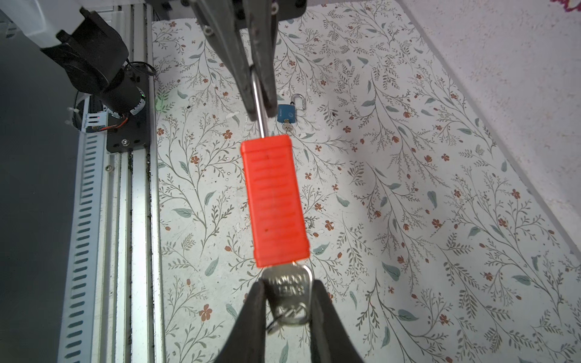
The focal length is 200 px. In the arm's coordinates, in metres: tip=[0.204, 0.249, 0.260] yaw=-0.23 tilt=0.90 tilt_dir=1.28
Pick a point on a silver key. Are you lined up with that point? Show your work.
Silver key: at (287, 292)
Going straight down, the gripper lands at: (286, 291)
Error right in the image: about 0.000 m
Error up in the image: about 0.000 m
Image right, in the arm's axes = (cos(yaw), sin(yaw)) = (cos(-0.23), sin(-0.23)) = (0.974, -0.228)
Image up, in the arm's axes = (-sin(yaw), cos(yaw)) = (0.228, 0.974)
Move = error right * image right + error up * image up = 0.000 * (0.974, -0.228) + 0.000 * (0.228, 0.974) = (0.000, 0.000) m
New position = tip + move = (0.204, 0.249) + (0.000, 0.000) = (0.204, 0.249) m
Length of the move = sqrt(0.000^2 + 0.000^2) = 0.000 m
Lined up (within 0.02 m)? 0.000 < 0.02, so yes
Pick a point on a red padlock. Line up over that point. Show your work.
Red padlock: at (273, 201)
Going straight down, the gripper lands at: (286, 291)
Error right in the image: about -0.008 m
Error up in the image: about 0.030 m
Image right, in the arm's axes = (cos(yaw), sin(yaw)) = (cos(-0.23), sin(-0.23)) = (0.974, -0.228)
Image up, in the arm's axes = (-sin(yaw), cos(yaw)) = (0.228, 0.974)
Move = error right * image right + error up * image up = -0.008 * (0.974, -0.228) + 0.030 * (0.228, 0.974) = (-0.001, 0.031) m
New position = tip + move = (0.204, 0.249) + (-0.001, 0.031) = (0.203, 0.280) m
Length of the move = sqrt((-0.001)^2 + 0.031^2) = 0.031 m
Lined up before moving (within 0.02 m)? 0.031 >= 0.02, so no
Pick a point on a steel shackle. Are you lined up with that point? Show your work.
Steel shackle: at (258, 103)
Going straight down, the gripper lands at: (286, 291)
Error right in the image: about -0.015 m
Error up in the image: about 0.073 m
Image right, in the arm's axes = (cos(yaw), sin(yaw)) = (cos(-0.23), sin(-0.23)) = (0.974, -0.228)
Image up, in the arm's axes = (-sin(yaw), cos(yaw)) = (0.228, 0.974)
Move = error right * image right + error up * image up = -0.015 * (0.974, -0.228) + 0.073 * (0.228, 0.974) = (0.002, 0.075) m
New position = tip + move = (0.204, 0.249) + (0.002, 0.075) = (0.206, 0.324) m
Length of the move = sqrt(0.002^2 + 0.075^2) = 0.075 m
Lined up (within 0.02 m)? 0.075 >= 0.02, so no
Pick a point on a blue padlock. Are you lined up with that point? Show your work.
Blue padlock: at (286, 113)
Going straight down, the gripper lands at: (286, 291)
Error right in the image: about 0.017 m
Error up in the image: about 0.290 m
Image right, in the arm's axes = (cos(yaw), sin(yaw)) = (cos(-0.23), sin(-0.23)) = (0.974, -0.228)
Image up, in the arm's axes = (-sin(yaw), cos(yaw)) = (0.228, 0.974)
Move = error right * image right + error up * image up = 0.017 * (0.974, -0.228) + 0.290 * (0.228, 0.974) = (0.083, 0.279) m
New position = tip + move = (0.204, 0.249) + (0.083, 0.279) = (0.287, 0.528) m
Length of the move = sqrt(0.083^2 + 0.279^2) = 0.291 m
Lined up (within 0.02 m)? 0.291 >= 0.02, so no
